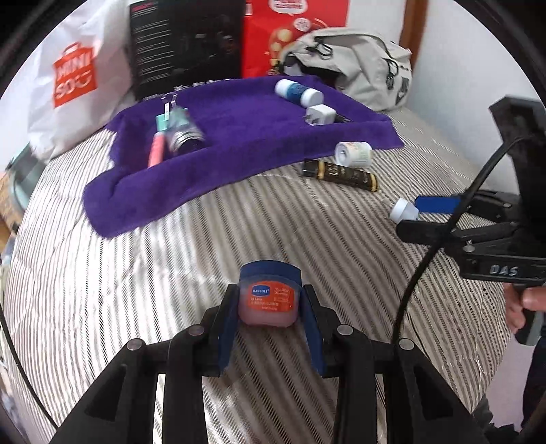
Tell me if the spot at pixel <333, 313> is nearer to the camera than 20 centimetres.
A. No
B. Yes
B.
I'd like to know the distance between the spot at pixel <126, 200> and the spot at pixel <390, 277>.
A. 20.5 centimetres
B. 4.3 centimetres
C. 9.4 centimetres
A.
When you look at this photo, can you tell me which of the two, the spot at pixel <290, 122> or the spot at pixel <210, 321>, is positioned farther away from the camera that took it?
A. the spot at pixel <290, 122>
B. the spot at pixel <210, 321>
A.
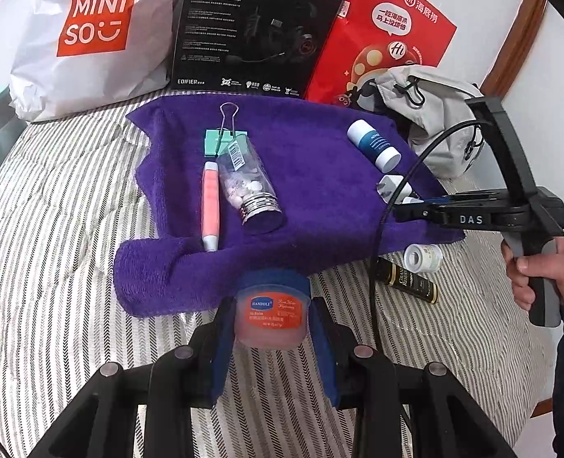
Tell me if the spot at pixel <284, 70> is nearer to the camera than 80 centimetres.
A. No
B. Yes
B.
I'd like to know the distance between the spot at pixel <284, 70> and the spot at pixel <121, 212>.
A. 20.5 centimetres
B. 30.5 centimetres
B.
When you look at this photo, can you tell me which of the two, the spot at pixel <104, 312> or the spot at pixel <121, 203>, is positioned farther away from the camera that took it?
A. the spot at pixel <121, 203>
B. the spot at pixel <104, 312>
A.
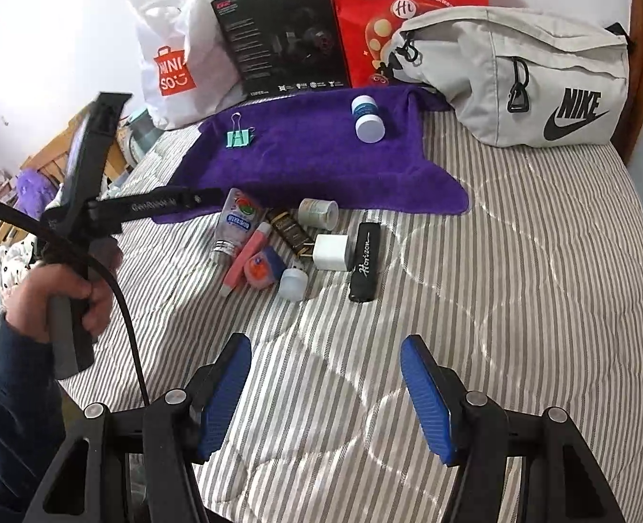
Tell me if the spot at pixel <373, 415> is nearer to the camera than 13 centimetres.
A. No
B. Yes
A.
I'd like to know the distance between the spot at pixel <232, 398> and the spot at pixel <248, 421>.
A. 24.9 centimetres
B. 14.9 centimetres
B.
When you look at this photo, can you tell me which of the two, the spot at pixel <84, 268> or the spot at pixel <214, 330>, is positioned farther away from the camera that took it?
A. the spot at pixel <84, 268>
B. the spot at pixel <214, 330>
B.
